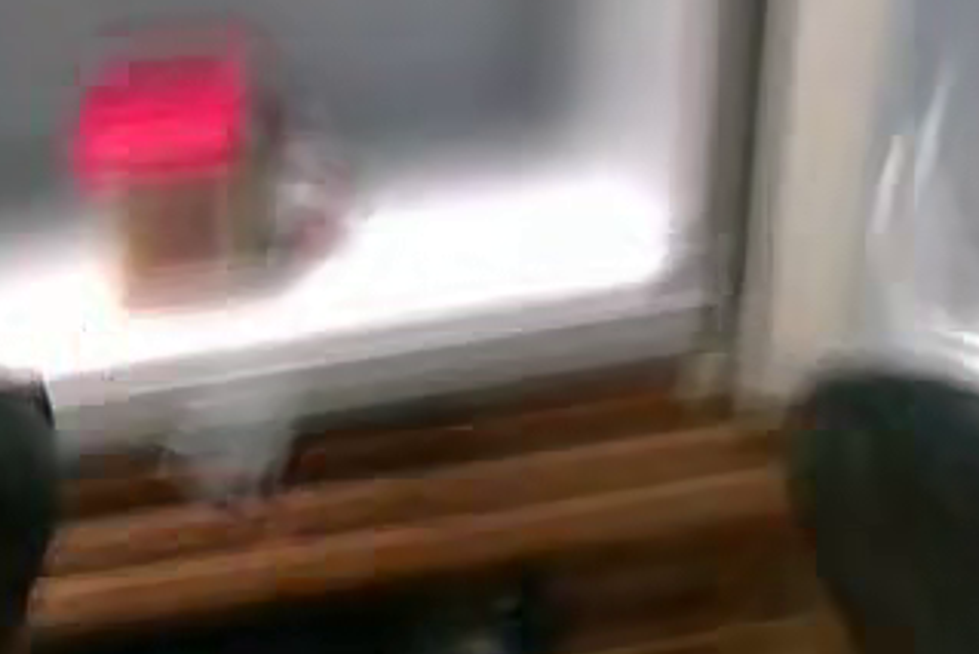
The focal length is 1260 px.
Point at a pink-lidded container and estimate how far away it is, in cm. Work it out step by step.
Pixel: (173, 158)
Endpoints: (77, 176), (266, 156)
Apparent span = √((266 - 77)² + (176 - 156)²) = 190 px
Physical span ≈ 6.7 cm
Distance = focal length × physical span / apparent span = 1260 × 6.7 / 190 = 44.4 cm
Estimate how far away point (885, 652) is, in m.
0.089
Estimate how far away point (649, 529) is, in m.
0.426
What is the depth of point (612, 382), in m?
0.459
